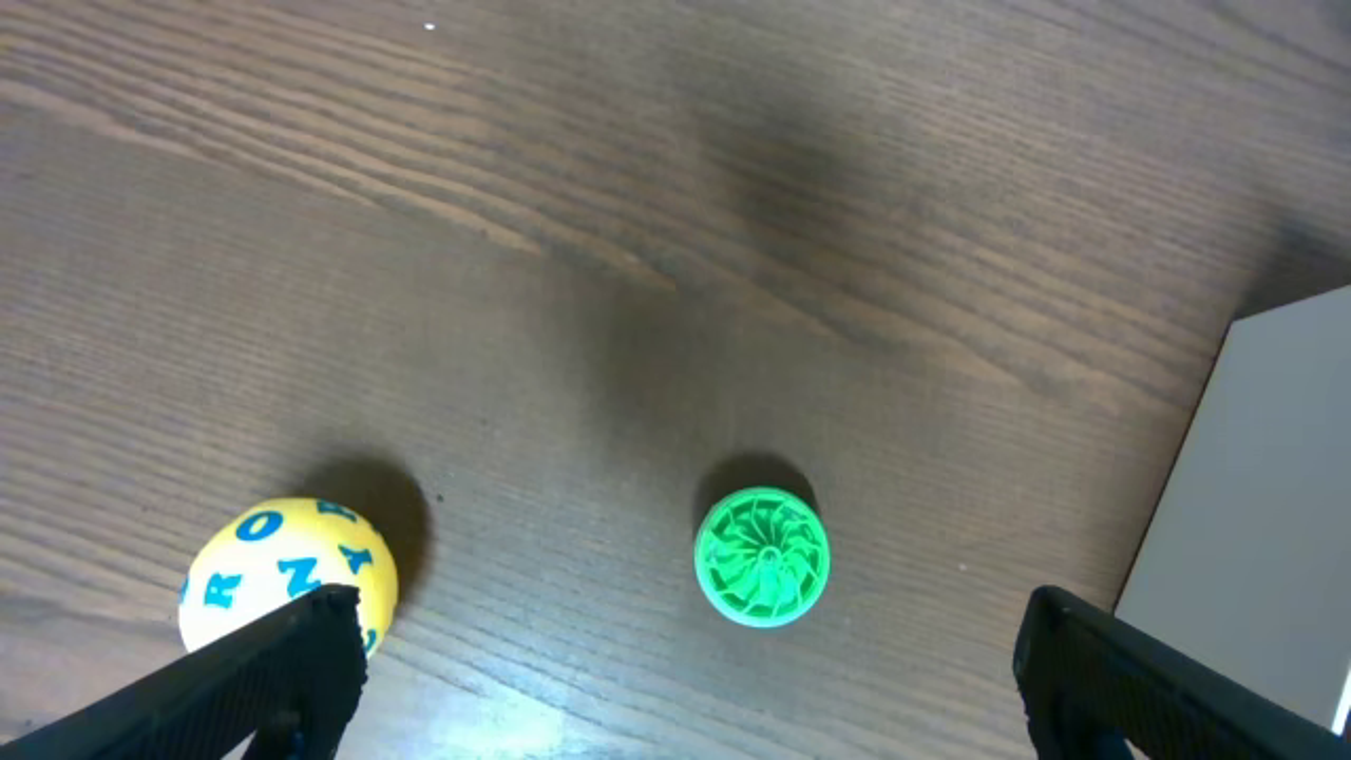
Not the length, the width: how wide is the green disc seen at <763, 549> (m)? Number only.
0.050

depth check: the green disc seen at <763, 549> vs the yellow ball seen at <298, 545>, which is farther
green disc

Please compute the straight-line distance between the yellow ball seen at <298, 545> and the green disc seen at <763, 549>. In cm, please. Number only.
15.9

